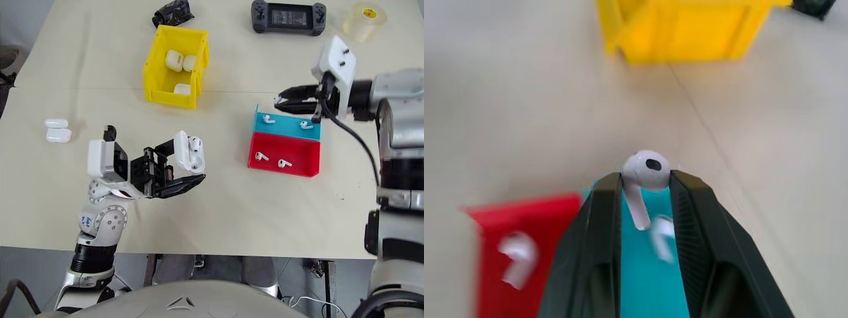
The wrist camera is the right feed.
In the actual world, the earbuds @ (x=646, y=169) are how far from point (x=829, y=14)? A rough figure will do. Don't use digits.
four hundred eighty-nine millimetres
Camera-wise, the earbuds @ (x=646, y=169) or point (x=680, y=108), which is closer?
the earbuds @ (x=646, y=169)
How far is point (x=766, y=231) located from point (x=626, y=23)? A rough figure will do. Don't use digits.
two hundred thirty-two millimetres
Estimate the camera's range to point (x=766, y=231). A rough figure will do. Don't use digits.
two hundred fifteen millimetres
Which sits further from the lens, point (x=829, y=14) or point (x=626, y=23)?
point (x=829, y=14)
